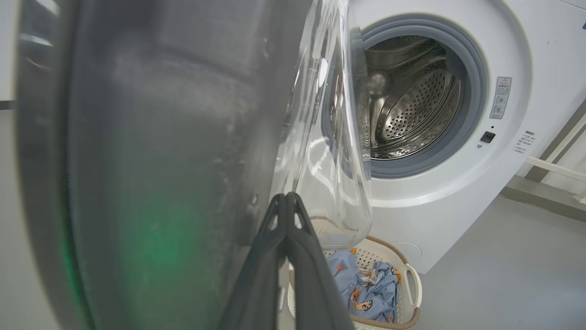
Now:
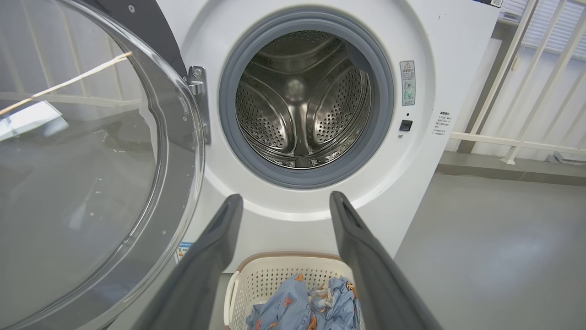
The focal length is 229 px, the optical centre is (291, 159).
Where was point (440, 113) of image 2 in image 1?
[525, 132]
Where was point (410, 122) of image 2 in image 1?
[493, 134]
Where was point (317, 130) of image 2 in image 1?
[387, 126]
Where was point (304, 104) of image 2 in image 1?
[381, 99]
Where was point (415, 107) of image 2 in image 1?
[501, 121]
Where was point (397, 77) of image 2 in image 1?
[491, 90]
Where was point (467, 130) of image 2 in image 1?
[542, 157]
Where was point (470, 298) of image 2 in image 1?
[505, 318]
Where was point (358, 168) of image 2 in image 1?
[428, 168]
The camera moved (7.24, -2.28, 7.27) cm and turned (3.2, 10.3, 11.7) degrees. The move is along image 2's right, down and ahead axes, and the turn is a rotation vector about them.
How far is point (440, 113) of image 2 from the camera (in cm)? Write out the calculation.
Same point in image 1: (525, 132)
Lens distortion: too large to triangulate
Depth by eye ≈ 40.6 cm
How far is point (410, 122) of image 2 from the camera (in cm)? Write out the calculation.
Same point in image 1: (493, 134)
Lens distortion: too large to triangulate
Depth by eye ≈ 42.7 cm
